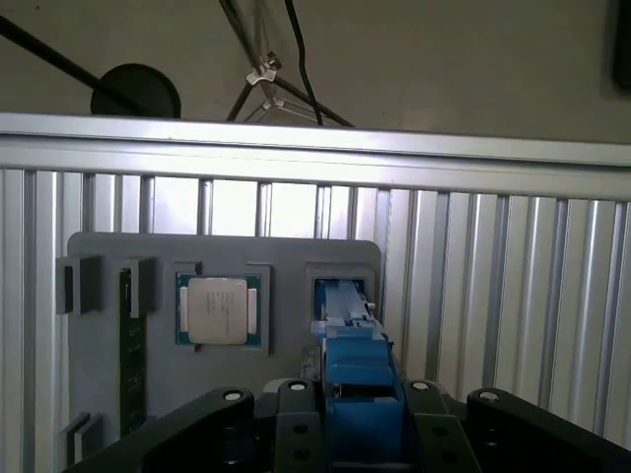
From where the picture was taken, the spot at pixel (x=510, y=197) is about 27 cm away.
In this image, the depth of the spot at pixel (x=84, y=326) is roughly 25 cm.
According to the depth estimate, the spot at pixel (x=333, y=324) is 15 cm from the camera.
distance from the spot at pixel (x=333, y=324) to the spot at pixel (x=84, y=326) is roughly 19 cm
